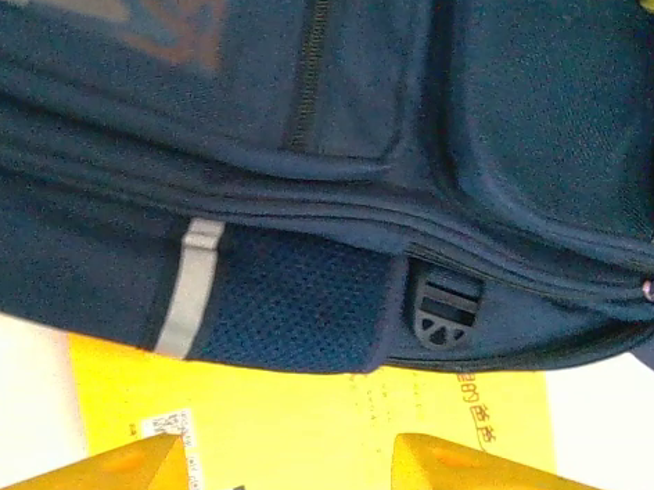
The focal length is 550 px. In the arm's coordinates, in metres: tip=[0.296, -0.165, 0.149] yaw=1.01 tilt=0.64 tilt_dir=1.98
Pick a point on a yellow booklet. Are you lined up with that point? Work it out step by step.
Yellow booklet: at (322, 411)
Spot straight below the gripper: (170, 374)
Gap right in the picture: about 0.061 m
Gap up in the picture: about -0.020 m
Picture right, in the arm's axes = (cos(yaw), sin(yaw)) = (cos(1.01), sin(1.01)) = (0.532, 0.847)
Picture up, in the arm's axes = (-sin(yaw), cos(yaw)) = (-0.847, 0.532)
Move = gap right * picture right + gap up * picture up = 0.061 * (0.532, 0.847) + (-0.020) * (-0.847, 0.532) = (0.049, 0.041) m
New position = tip + move = (0.296, -0.165) + (0.049, 0.041) = (0.345, -0.124) m
Distance to move = sqrt(0.049^2 + 0.041^2) = 0.064 m
Lined up (within 0.02 m)? 0.064 >= 0.02, so no
